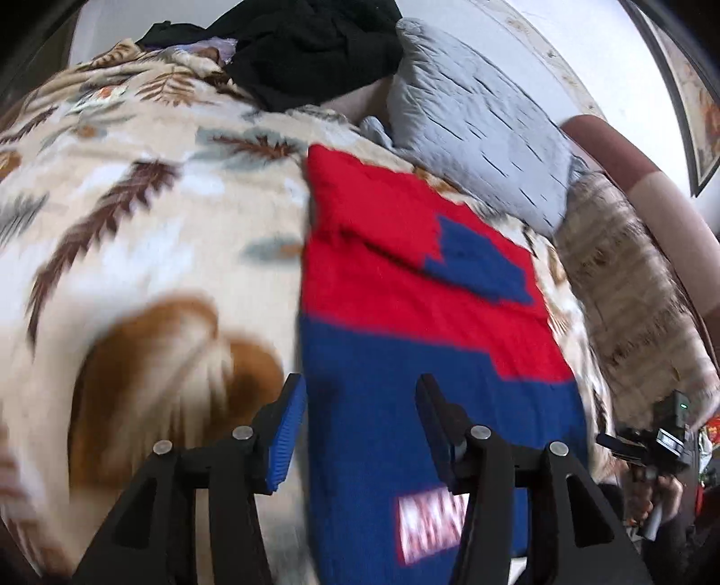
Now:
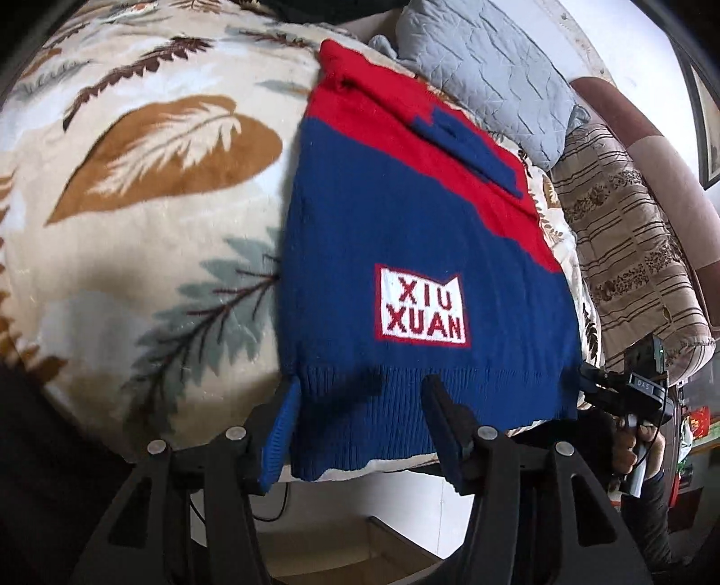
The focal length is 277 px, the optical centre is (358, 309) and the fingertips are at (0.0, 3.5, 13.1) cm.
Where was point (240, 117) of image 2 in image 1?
[227, 339]
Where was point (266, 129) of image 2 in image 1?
[260, 355]
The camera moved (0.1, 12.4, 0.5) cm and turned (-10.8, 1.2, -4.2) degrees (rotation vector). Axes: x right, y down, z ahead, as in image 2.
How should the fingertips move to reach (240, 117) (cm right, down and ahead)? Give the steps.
Match in image 1: (227, 339)
Lens distortion: too large to triangulate
Depth by eye ≈ 15.5 cm
Right of the camera ≈ -8.8 cm
Down from the camera ≈ -14.3 cm
From the fingertips = (right, down, depth) - fingertips = (-8.8, -14.3, 15.5) - (0.0, 3.5, 13.1) = (-8.8, -17.8, 2.4) cm
If I closed now, would that point be between the fingertips? no
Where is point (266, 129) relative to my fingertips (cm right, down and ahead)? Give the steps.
Match in image 1: (260, 355)
Lens distortion: too large to triangulate
Depth by eye ≈ 16.6 cm
Right of the camera ≈ -6.9 cm
Down from the camera ≈ -13.4 cm
From the fingertips = (right, down, depth) - fingertips = (-6.9, -13.4, 16.6) - (0.0, 3.5, 13.1) = (-6.9, -16.9, 3.5) cm
If I closed now, would that point be between the fingertips? no
